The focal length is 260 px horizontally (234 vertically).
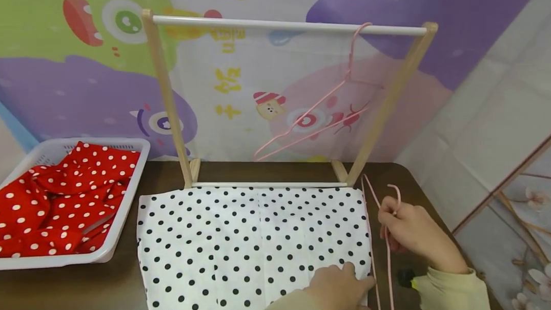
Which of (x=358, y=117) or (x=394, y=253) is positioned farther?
(x=358, y=117)

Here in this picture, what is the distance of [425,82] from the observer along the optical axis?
1.993 feet

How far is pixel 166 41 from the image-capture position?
1.490 feet

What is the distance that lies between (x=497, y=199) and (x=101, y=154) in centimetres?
86.6

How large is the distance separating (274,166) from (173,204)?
13.74 inches

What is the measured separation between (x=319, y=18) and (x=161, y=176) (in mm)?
558

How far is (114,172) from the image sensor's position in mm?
610

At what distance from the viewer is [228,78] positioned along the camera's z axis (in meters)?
0.51

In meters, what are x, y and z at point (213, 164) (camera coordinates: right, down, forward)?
(-0.186, 0.033, 0.763)

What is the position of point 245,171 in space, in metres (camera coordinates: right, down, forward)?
(-0.096, 0.059, 0.812)

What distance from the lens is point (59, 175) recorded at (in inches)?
22.41

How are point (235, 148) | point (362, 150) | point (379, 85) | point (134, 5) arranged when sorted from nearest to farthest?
1. point (134, 5)
2. point (379, 85)
3. point (362, 150)
4. point (235, 148)

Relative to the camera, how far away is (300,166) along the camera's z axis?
90.6 centimetres

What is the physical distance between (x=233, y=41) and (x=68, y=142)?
0.51 meters

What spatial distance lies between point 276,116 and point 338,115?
0.484 ft

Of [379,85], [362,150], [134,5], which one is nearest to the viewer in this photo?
[134,5]

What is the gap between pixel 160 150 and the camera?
69.1cm

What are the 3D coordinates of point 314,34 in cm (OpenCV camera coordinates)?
(6.7, -23.0, 44.1)

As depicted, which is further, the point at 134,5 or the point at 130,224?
the point at 130,224

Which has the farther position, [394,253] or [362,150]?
[362,150]

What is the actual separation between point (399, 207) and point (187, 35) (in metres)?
0.48

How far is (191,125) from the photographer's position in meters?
0.63

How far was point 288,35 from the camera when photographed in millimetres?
445
